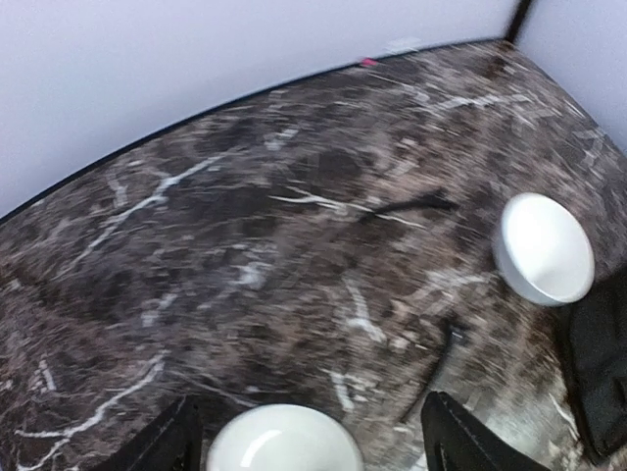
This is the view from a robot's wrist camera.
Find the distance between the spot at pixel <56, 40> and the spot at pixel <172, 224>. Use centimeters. Estimated: 26 cm.
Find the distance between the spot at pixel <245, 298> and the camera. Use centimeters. Looks like 32 cm.
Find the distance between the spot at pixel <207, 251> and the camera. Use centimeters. Close to 35 cm.
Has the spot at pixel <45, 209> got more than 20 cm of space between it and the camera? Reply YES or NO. YES
